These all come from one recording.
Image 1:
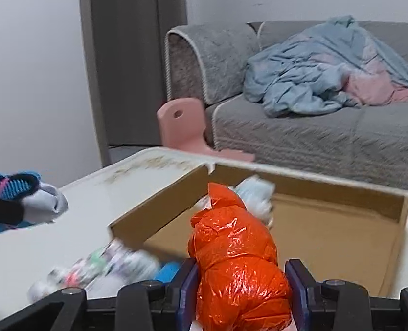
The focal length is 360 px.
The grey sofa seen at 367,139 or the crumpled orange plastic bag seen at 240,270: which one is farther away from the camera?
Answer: the grey sofa
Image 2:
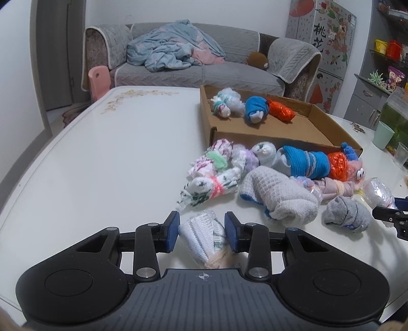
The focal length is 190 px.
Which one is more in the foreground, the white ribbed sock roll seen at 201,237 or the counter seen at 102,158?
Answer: the white ribbed sock roll
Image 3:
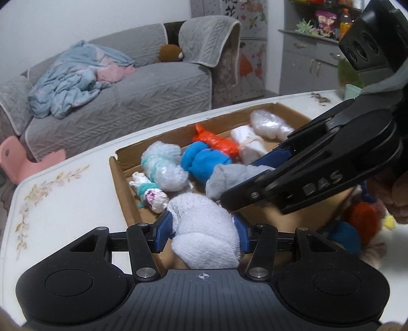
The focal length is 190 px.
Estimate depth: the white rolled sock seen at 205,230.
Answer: around 0.12 metres
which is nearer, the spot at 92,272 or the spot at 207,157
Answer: the spot at 92,272
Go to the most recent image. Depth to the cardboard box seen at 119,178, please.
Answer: around 0.21 metres
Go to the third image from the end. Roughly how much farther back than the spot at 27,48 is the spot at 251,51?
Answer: around 0.42 metres
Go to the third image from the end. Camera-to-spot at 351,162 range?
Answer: around 1.21 metres
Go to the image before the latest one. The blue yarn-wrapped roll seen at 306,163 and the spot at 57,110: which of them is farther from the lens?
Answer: the spot at 57,110
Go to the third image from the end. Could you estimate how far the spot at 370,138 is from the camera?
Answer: around 1.15 metres
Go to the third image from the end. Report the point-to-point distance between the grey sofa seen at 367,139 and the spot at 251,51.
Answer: around 0.84 metres
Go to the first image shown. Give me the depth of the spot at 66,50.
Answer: around 1.50 metres
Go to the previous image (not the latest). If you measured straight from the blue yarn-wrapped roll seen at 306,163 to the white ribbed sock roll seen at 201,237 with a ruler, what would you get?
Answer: around 0.20 metres
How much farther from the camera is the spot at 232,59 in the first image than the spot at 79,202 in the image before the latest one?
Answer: 1.42 metres
